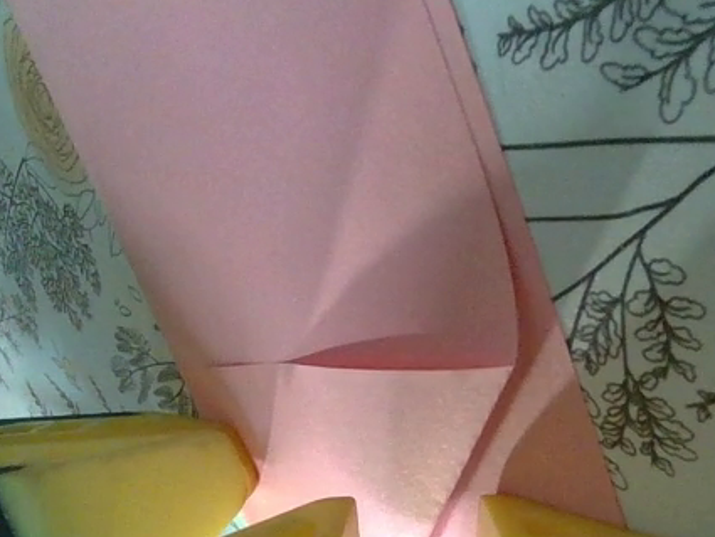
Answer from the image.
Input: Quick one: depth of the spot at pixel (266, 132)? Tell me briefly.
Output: That's 9.8 cm.
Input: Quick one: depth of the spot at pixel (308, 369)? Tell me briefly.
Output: That's 11.1 cm.
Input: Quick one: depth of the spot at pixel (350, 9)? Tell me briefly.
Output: That's 7.8 cm.
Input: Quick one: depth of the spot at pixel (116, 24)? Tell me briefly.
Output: That's 11.8 cm.
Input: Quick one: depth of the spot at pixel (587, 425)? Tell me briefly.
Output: That's 7.3 cm.
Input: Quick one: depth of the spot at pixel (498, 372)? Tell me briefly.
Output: That's 8.0 cm.
